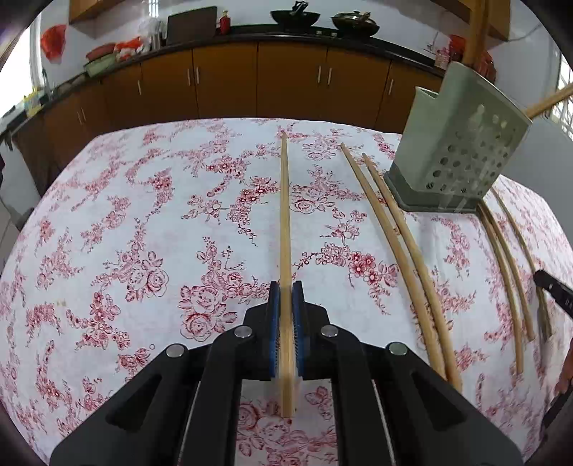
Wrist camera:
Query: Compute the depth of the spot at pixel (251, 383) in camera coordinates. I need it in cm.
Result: 9.7
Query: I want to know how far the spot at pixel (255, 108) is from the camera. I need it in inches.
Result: 46.8
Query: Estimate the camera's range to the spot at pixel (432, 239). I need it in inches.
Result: 6.5
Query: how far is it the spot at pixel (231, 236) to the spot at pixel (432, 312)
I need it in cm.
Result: 15.6
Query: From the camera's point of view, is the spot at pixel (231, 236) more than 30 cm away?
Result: nope
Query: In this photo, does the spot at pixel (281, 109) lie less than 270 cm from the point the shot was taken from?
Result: yep
